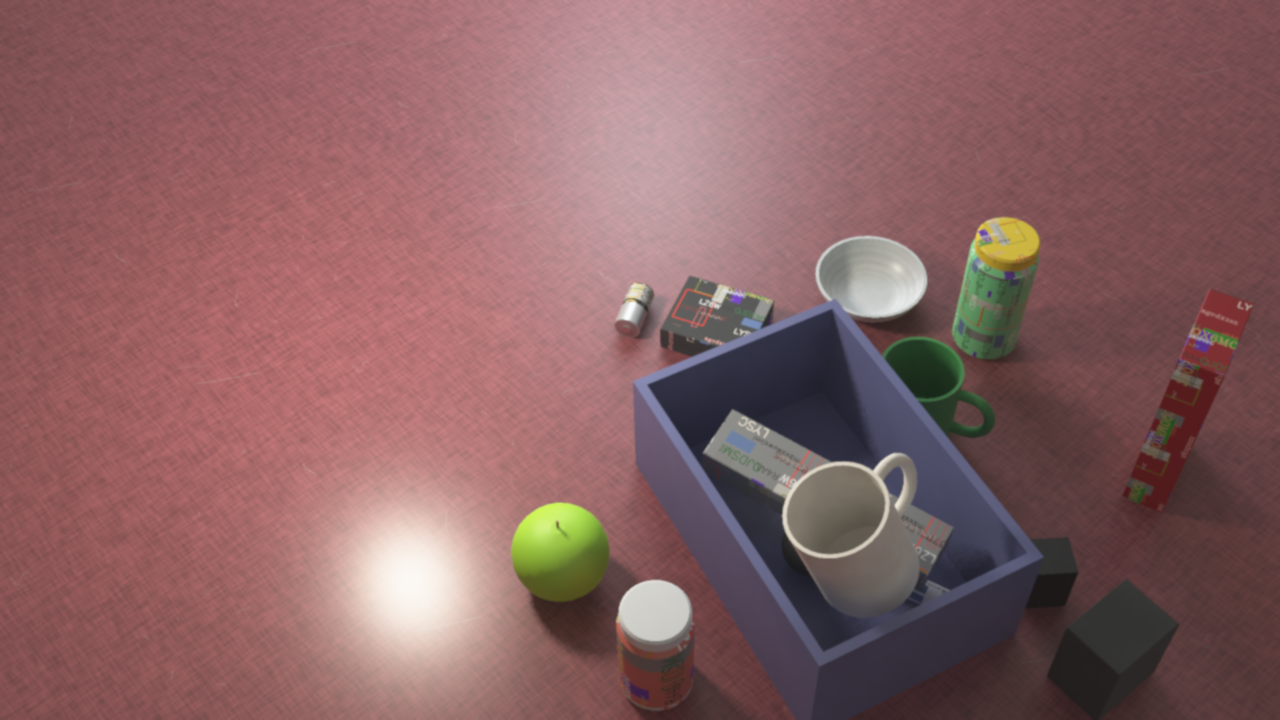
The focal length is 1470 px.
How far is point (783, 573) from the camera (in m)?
1.255
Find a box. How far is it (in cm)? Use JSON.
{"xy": [1111, 649], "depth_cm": 111.8}
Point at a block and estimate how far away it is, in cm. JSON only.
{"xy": [1053, 573], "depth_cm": 119.1}
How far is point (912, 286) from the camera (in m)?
1.447
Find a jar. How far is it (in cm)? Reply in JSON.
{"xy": [656, 645], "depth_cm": 109.6}
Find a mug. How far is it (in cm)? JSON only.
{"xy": [847, 521], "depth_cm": 116.5}
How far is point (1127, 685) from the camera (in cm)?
115.0
